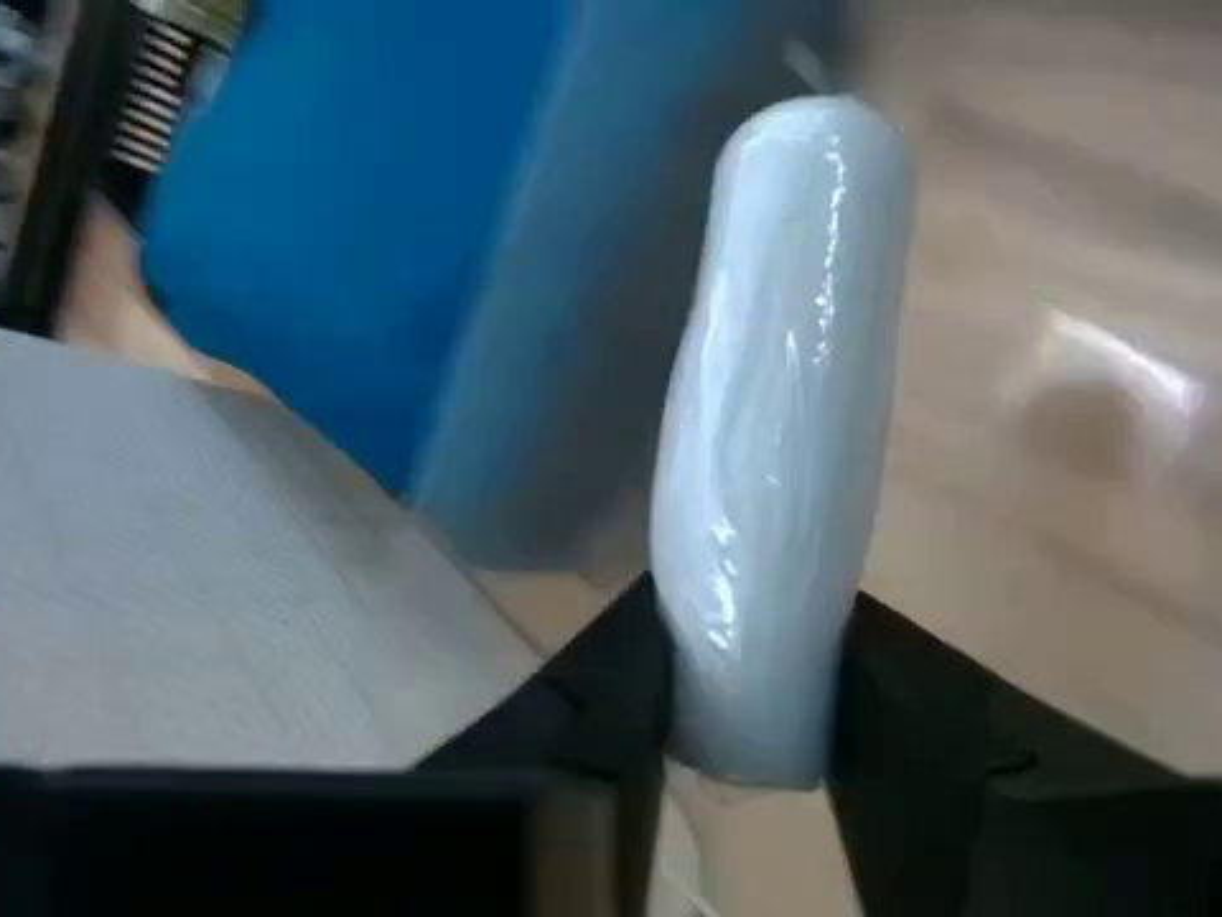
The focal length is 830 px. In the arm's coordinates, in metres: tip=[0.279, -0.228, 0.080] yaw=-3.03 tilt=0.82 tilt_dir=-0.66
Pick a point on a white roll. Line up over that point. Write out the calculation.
White roll: at (787, 357)
Spot straight below the gripper: (960, 605)
Offset right in the picture ~ 0.022 m, after correcting for the viewing angle (in raw pixels, the point is left of the landing spot)
Offset up in the picture ~ 0.024 m
Picture right, in the arm's axes = (cos(yaw), sin(yaw)) = (cos(-3.03), sin(-3.03)) = (-0.994, -0.111)
Picture up, in the arm's axes = (-sin(yaw), cos(yaw)) = (0.111, -0.994)
Move = offset right * picture right + offset up * picture up = 0.022 * (-0.994, -0.111) + 0.024 * (0.111, -0.994) = (-0.019, -0.026) m
Goal = tip + move = (0.279, -0.228) + (-0.019, -0.026) = (0.260, -0.254) m
Distance to move = sqrt((-0.019)**2 + (-0.026)**2) = 0.032 m
Lined up before the move (within 0.02 m)? 0.032 >= 0.02, so no
